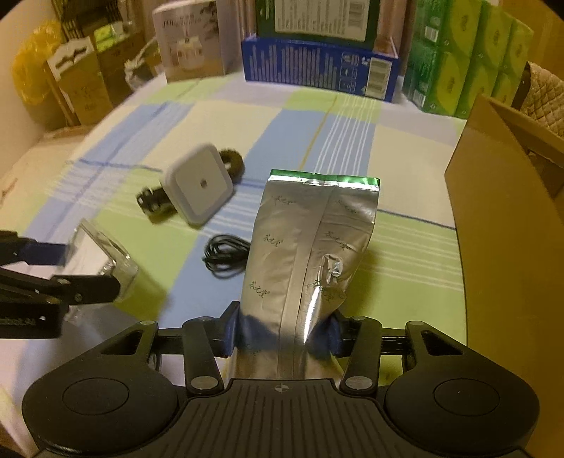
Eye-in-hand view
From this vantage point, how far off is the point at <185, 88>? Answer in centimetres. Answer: Roughly 43.7 cm
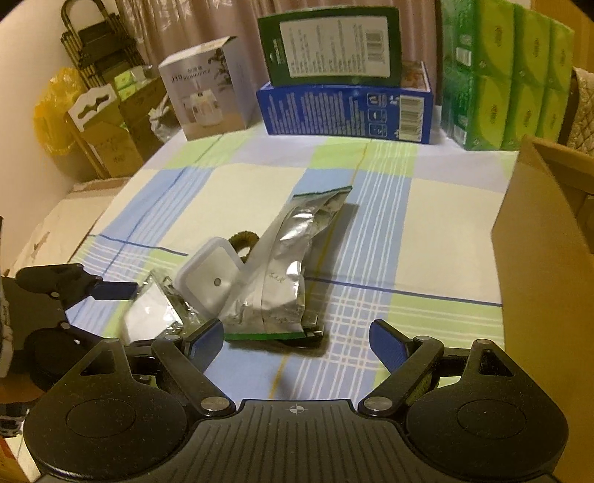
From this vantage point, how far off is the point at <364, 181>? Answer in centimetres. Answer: Roughly 34.3 cm
